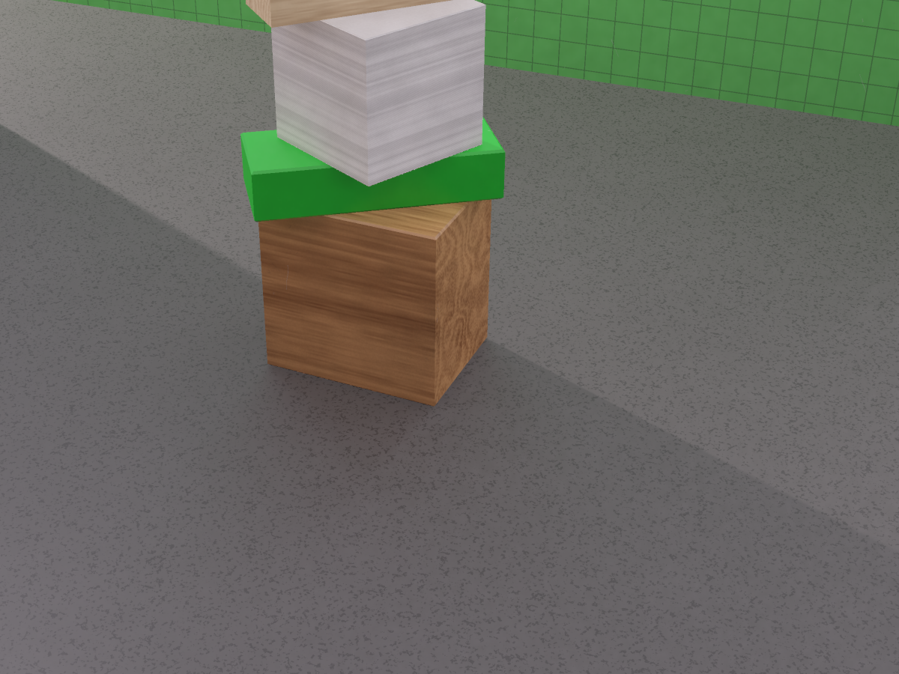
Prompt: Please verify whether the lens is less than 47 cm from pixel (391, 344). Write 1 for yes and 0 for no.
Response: 0

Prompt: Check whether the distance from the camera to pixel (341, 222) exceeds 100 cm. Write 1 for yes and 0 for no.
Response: 0

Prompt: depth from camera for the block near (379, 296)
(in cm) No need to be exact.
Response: Looks like 61 cm.

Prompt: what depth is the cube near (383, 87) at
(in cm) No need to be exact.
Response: It's about 56 cm away.

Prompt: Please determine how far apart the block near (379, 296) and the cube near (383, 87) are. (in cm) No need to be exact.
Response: Close to 10 cm.

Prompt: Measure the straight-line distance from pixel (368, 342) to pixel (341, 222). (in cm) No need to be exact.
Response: I get 6 cm.

